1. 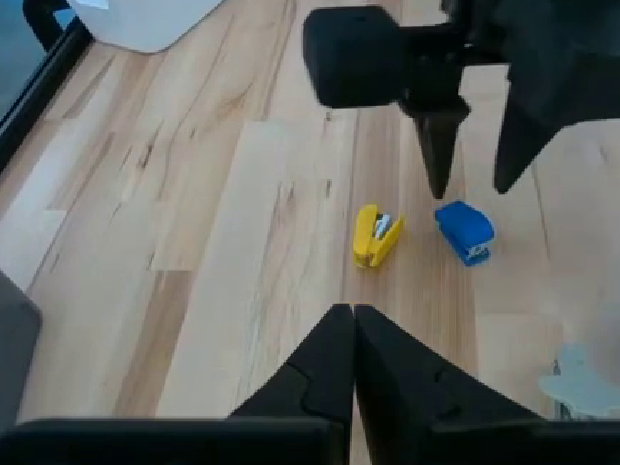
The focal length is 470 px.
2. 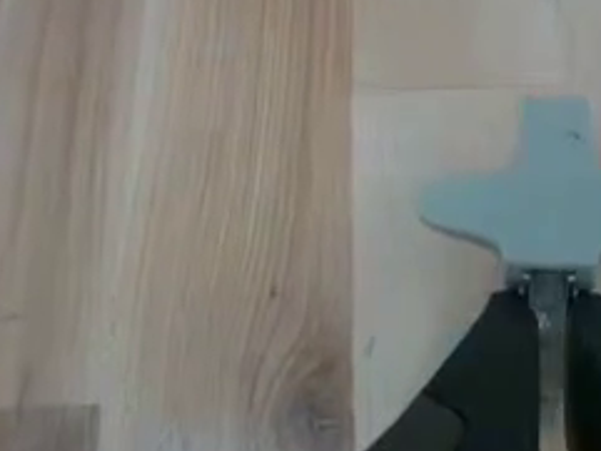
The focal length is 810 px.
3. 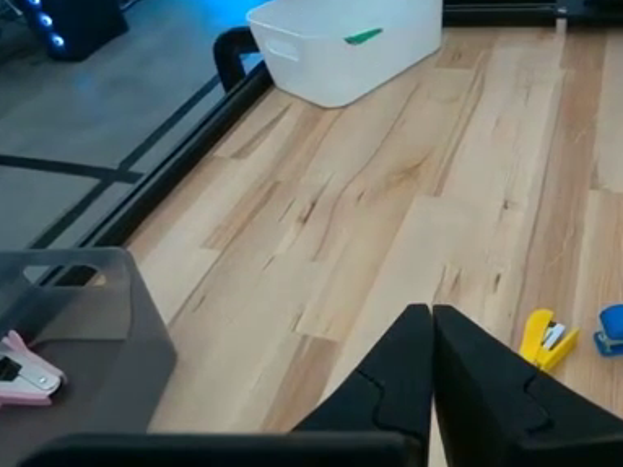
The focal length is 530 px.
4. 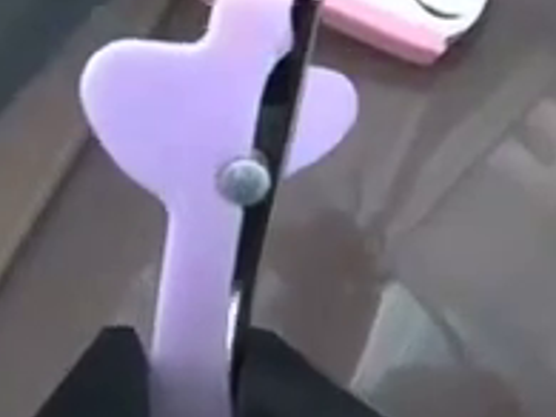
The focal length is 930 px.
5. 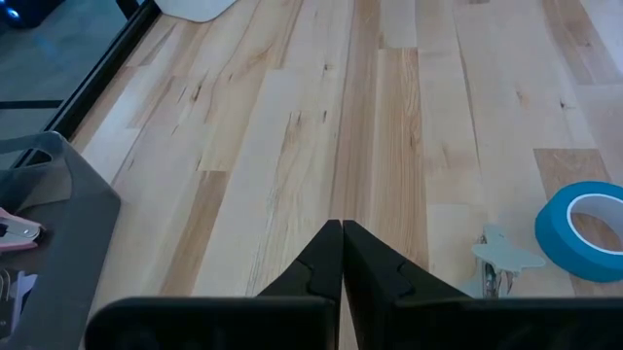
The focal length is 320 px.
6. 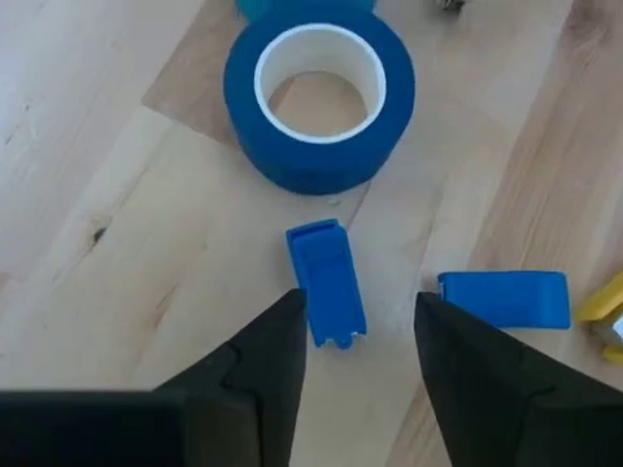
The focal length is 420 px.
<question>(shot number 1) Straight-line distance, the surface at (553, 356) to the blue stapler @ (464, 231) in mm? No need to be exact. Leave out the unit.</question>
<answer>82</answer>
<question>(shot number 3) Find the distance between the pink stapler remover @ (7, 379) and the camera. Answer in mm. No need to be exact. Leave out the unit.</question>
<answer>354</answer>
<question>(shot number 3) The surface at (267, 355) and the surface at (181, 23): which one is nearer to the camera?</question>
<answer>surface at (267, 355)</answer>
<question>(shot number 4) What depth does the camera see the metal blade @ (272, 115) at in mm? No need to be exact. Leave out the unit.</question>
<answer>101</answer>
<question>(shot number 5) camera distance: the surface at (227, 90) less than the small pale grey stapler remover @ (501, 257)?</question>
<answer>No.</answer>
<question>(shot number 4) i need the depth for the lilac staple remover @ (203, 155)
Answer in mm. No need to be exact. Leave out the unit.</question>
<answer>100</answer>
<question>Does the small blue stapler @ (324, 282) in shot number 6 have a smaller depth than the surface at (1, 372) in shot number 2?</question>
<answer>Yes.</answer>
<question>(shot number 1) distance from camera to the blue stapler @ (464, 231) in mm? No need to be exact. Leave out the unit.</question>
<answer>272</answer>
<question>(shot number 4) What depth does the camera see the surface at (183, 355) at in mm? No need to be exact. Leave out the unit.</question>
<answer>96</answer>
